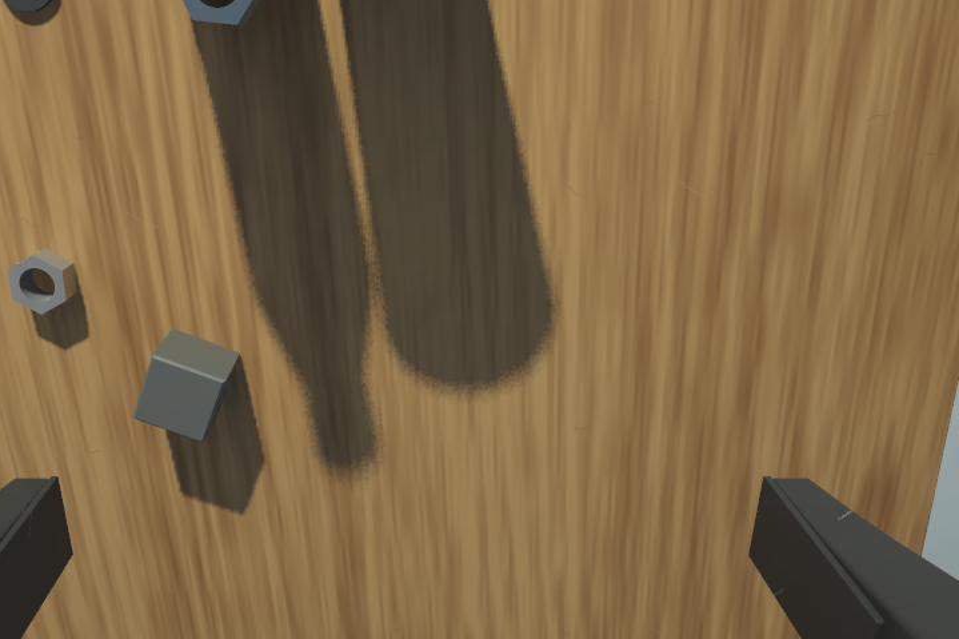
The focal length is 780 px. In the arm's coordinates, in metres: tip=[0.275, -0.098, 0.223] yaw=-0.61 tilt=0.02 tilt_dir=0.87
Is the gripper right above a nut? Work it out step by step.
Nut: at (31, 291)
Spot straight below the gripper: (405, 166)
Error right in the image: about -0.180 m
Error up in the image: about -0.057 m
Image right, in the arm's axes = (cos(yaw), sin(yaw)) = (cos(-0.61), sin(-0.61)) = (0.820, -0.573)
Image up, in the arm's axes = (-sin(yaw), cos(yaw)) = (0.573, 0.820)
Move = error right * image right + error up * image up = -0.180 * (0.820, -0.573) + (-0.057) * (0.573, 0.820) = (-0.180, 0.056) m
Goal = tip + move = (0.275, -0.098) + (-0.180, 0.056) = (0.095, -0.042) m
Distance to move = sqrt((-0.180)^2 + 0.056^2) = 0.189 m
Lined up (within 0.02 m)? 0.189 >= 0.02, so no
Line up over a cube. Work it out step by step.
Cube: at (186, 384)
Spot straight below the gripper: (405, 166)
Error right in the image: about -0.101 m
Error up in the image: about -0.094 m
Image right, in the arm's axes = (cos(yaw), sin(yaw)) = (cos(-0.61), sin(-0.61)) = (0.820, -0.573)
Image up, in the arm's axes = (-sin(yaw), cos(yaw)) = (0.573, 0.820)
Move = error right * image right + error up * image up = -0.101 * (0.820, -0.573) + (-0.094) * (0.573, 0.820) = (-0.137, -0.019) m
Goal = tip + move = (0.275, -0.098) + (-0.137, -0.019) = (0.138, -0.117) m
Distance to move = sqrt((-0.137)^2 + (-0.019)^2) = 0.138 m
Lined up to begin with (within 0.02 m)? 0.138 >= 0.02, so no
